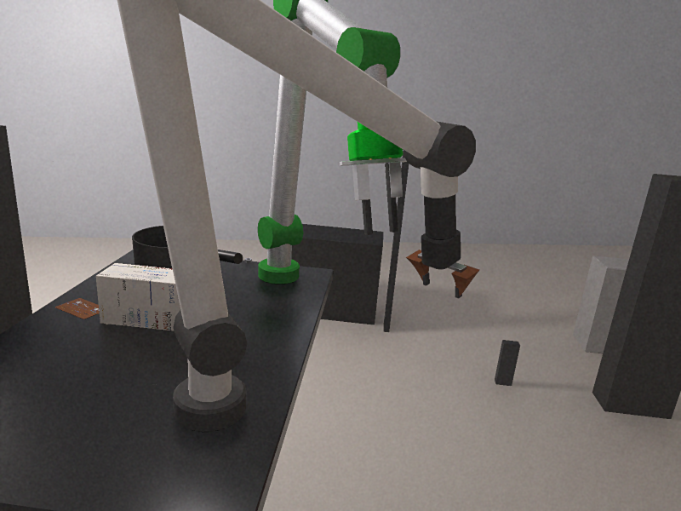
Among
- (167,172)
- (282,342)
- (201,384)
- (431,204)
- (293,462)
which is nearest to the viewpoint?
(167,172)

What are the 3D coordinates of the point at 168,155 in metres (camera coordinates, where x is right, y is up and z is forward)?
(-0.187, 0.108, 0.545)

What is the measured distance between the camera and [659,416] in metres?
2.151

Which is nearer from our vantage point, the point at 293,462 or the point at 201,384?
the point at 201,384

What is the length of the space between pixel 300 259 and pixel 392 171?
6.163 feet

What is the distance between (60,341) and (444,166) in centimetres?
69.4

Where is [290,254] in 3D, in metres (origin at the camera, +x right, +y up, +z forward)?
(-0.116, 0.003, 1.169)

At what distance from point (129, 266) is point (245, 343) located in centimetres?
40.4

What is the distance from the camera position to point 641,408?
84.53 inches

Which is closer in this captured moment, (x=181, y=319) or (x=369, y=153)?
(x=181, y=319)

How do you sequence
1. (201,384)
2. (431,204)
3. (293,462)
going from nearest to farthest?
1. (201,384)
2. (431,204)
3. (293,462)

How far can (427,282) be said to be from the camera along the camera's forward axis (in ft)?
2.929

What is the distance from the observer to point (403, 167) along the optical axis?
7.955 ft

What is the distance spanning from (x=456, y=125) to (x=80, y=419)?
0.653 metres

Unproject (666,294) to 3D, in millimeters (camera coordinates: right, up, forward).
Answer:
(1284, -152, 1977)

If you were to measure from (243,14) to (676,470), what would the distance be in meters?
2.154

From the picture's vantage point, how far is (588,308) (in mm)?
2678

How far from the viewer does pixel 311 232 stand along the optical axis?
9.068 ft

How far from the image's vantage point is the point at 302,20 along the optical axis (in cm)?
93.1

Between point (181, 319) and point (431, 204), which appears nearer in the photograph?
point (181, 319)

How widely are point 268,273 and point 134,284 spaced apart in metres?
0.325

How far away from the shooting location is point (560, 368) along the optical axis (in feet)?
8.177

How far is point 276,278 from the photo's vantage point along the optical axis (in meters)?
1.145
